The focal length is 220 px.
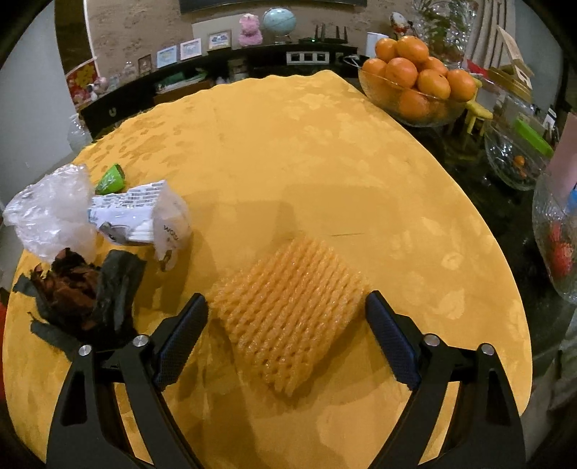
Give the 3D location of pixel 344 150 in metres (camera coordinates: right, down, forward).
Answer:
(0.060, -0.091, 0.213)

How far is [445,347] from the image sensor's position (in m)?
0.060

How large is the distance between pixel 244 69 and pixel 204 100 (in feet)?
3.293

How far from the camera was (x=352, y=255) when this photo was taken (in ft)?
0.454

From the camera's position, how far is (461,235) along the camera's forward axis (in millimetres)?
137

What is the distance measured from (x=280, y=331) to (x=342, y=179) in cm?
13.6

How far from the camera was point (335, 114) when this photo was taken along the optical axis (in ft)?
0.907

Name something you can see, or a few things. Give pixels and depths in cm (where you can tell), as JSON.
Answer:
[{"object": "yellow foam fruit net", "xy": [289, 321]}, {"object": "yellow tablecloth", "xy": [289, 144], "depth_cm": 22.4}]

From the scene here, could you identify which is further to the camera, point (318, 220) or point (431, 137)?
point (431, 137)

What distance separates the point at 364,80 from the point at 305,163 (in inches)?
8.07

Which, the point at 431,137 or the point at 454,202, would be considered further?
the point at 431,137

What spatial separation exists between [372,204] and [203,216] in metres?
0.133

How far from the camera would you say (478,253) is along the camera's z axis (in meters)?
0.124

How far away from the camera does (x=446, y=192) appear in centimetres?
16.3

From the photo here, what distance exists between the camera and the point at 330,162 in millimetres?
200

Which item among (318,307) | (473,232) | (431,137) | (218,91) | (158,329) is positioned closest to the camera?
(158,329)

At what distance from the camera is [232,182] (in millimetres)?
189

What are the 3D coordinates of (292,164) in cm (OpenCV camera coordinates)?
(0.5, -6.9, 20.1)
